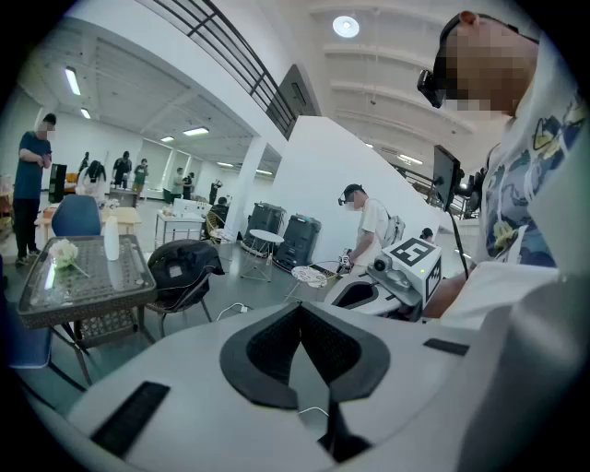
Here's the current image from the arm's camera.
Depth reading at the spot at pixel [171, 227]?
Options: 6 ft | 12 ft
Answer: 6 ft
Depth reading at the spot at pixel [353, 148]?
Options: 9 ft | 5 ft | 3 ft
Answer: 9 ft
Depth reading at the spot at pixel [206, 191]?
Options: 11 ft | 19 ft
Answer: 19 ft
